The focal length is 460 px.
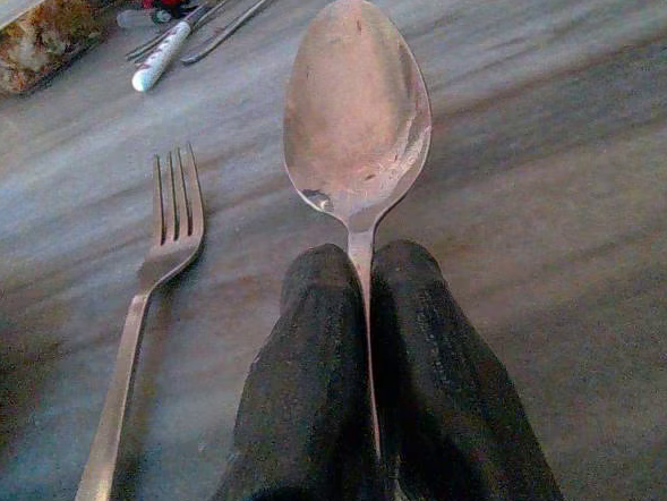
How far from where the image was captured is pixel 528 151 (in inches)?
4.98

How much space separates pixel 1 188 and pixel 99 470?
22.4 cm

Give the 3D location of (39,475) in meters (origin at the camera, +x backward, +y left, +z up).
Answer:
(-0.114, 0.073, -0.056)

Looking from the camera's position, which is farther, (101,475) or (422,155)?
(422,155)

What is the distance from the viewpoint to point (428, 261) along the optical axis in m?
0.094

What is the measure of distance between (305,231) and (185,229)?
0.156ft

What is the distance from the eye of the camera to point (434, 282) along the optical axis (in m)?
0.084

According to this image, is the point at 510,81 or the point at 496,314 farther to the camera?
the point at 510,81

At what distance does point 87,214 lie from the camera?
0.195 meters

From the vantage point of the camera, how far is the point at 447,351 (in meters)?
0.067

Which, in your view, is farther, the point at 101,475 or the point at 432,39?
the point at 432,39

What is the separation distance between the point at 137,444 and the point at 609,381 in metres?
0.102

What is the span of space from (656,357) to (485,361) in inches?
1.51

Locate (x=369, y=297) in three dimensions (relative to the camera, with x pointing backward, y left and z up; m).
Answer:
(-0.097, -0.008, -0.010)

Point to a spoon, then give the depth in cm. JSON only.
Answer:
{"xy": [356, 115], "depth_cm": 12.6}

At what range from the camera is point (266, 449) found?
0.179 feet

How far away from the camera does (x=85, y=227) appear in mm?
189

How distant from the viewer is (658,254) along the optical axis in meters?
0.095
